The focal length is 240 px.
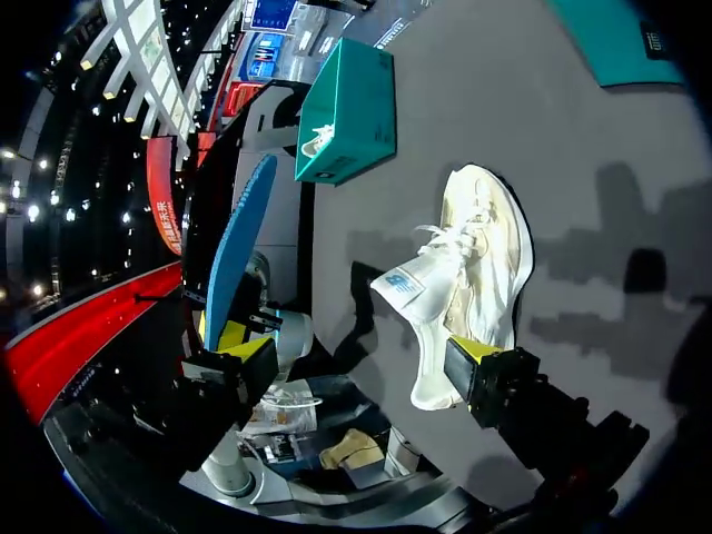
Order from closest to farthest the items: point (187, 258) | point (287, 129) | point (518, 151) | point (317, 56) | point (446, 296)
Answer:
point (446, 296)
point (518, 151)
point (287, 129)
point (187, 258)
point (317, 56)

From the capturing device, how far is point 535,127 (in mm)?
190

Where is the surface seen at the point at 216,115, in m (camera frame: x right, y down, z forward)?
(-4.198, -4.092, 4.977)

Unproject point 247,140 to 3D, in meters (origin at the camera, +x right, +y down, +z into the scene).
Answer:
(-1.293, -1.314, 2.231)

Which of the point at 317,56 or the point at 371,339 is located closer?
the point at 371,339

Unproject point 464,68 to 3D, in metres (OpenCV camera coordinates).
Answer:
(0.167, -0.305, 0.264)

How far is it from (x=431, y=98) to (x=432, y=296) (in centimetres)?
36.0

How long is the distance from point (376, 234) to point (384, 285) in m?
0.341

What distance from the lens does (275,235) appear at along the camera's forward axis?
2.432 m

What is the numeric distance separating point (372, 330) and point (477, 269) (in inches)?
15.28

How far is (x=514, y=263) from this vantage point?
0.679 feet

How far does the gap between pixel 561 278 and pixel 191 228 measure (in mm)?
2837

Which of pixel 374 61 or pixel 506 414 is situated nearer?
pixel 506 414

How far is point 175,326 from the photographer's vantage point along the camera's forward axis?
269.4cm

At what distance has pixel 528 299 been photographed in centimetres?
21.8

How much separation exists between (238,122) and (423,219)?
9.270 ft

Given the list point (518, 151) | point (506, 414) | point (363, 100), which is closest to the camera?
point (506, 414)

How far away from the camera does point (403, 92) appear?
0.414 m

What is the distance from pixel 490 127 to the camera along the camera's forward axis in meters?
0.251

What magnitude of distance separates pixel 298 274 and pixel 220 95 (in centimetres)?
660.7

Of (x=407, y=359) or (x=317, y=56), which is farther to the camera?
(x=317, y=56)

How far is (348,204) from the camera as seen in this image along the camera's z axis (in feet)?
2.203

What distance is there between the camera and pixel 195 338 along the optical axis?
7.153 ft
